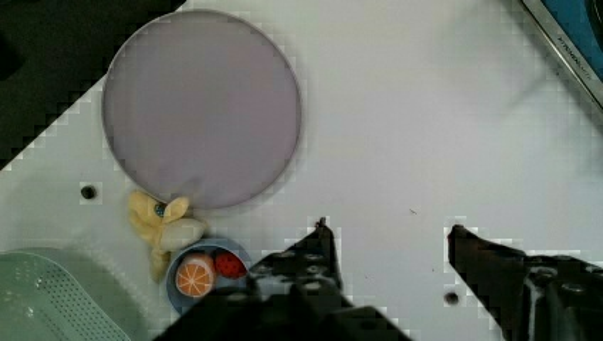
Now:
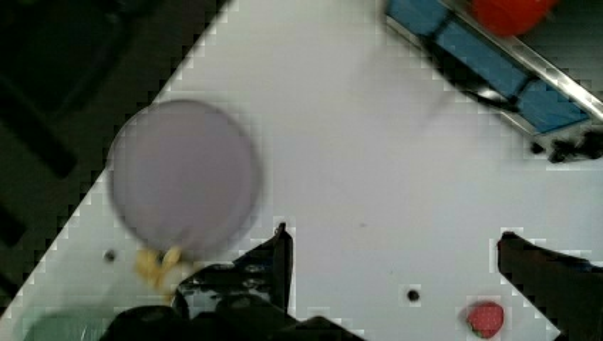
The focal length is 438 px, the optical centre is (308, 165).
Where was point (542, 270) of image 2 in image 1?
on the gripper
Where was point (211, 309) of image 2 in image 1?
on the gripper
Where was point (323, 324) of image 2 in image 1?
on the gripper
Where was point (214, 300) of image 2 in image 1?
on the gripper
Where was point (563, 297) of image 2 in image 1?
on the gripper
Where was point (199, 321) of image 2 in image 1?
on the gripper
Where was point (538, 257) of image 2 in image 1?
on the gripper
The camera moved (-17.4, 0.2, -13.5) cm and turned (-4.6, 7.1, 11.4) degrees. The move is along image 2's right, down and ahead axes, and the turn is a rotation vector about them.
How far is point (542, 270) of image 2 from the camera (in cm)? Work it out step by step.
Match in image 1: it moves with the camera, so can't triangulate
Depth by eye: about 14.2 cm
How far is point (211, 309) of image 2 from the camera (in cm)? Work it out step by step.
Match in image 1: it moves with the camera, so can't triangulate
Depth by eye: about 10.5 cm
